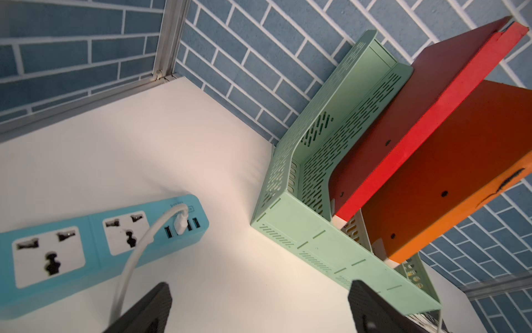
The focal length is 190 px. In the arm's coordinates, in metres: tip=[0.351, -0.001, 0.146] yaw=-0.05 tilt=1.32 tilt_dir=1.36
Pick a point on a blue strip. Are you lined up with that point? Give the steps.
Blue strip: at (93, 244)
Where the gripper would land if lowered vertically: (180, 329)
Offset right in the image ~ -0.093 m
Offset up in the image ~ 0.041 m
Image right, in the arm's axes = (cos(yaw), sin(yaw)) = (cos(-0.05), sin(-0.05)) = (0.999, -0.050)
Image up, in the arm's axes = (-sin(yaw), cos(yaw)) = (0.050, 0.999)
Move = offset right * image right + offset up * image up = -0.093 * (0.999, -0.050) + 0.041 * (0.050, 0.999) = (-0.091, 0.046) m
Target = tip + move = (0.351, -0.001) + (-0.091, 0.046) = (0.260, 0.045) m
Length of the move = sqrt((-0.091)**2 + 0.046**2) = 0.102 m
Lined up (within 0.02 m)? 0.102 >= 0.02, so no
